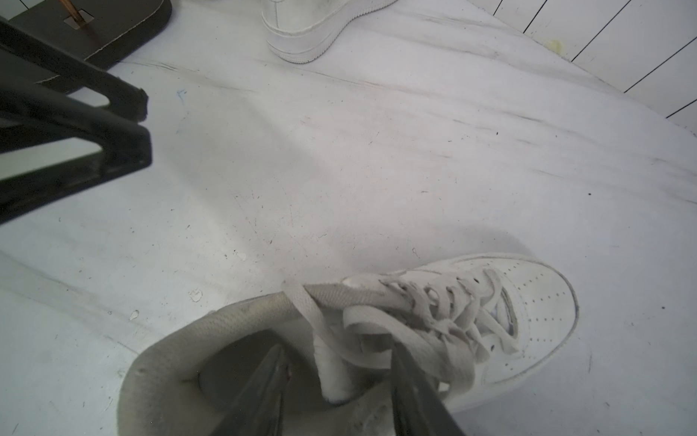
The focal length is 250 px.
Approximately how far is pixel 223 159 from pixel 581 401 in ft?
1.24

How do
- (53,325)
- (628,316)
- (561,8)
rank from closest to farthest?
(53,325) < (628,316) < (561,8)

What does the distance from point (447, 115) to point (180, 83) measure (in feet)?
1.05

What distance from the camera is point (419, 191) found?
0.27 m

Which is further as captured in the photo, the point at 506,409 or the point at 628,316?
the point at 628,316

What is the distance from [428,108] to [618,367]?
0.958 ft

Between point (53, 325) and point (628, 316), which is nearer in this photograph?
point (53, 325)

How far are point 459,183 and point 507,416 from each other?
0.639 feet

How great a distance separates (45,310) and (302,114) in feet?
0.91

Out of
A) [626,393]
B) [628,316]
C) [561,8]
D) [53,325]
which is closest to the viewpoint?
[53,325]

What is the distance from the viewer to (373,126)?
0.955 ft

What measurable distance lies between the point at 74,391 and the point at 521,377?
31.9 cm

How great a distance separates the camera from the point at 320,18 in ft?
0.93

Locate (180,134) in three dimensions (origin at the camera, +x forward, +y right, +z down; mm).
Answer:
(259, -180, -83)

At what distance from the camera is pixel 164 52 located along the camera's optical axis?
0.978ft

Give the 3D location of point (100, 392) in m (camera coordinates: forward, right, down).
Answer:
(0.176, -0.182, 0.120)

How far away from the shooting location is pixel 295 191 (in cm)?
25.0

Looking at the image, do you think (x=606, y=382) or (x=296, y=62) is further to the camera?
(x=296, y=62)

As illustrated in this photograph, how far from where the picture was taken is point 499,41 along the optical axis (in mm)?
378

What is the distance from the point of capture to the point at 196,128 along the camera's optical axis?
0.866 feet

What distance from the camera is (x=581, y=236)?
272 mm

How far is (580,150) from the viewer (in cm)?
31.6

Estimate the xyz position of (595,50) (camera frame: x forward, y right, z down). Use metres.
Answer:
(0.353, 0.333, -0.211)
